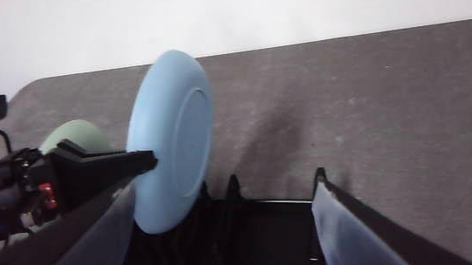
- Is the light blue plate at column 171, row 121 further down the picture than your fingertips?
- no
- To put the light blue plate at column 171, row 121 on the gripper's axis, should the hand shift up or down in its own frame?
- down
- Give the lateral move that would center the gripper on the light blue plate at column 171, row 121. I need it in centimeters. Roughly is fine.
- left: 5 cm
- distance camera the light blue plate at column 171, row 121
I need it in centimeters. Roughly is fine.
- 37 cm
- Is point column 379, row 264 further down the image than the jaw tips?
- yes
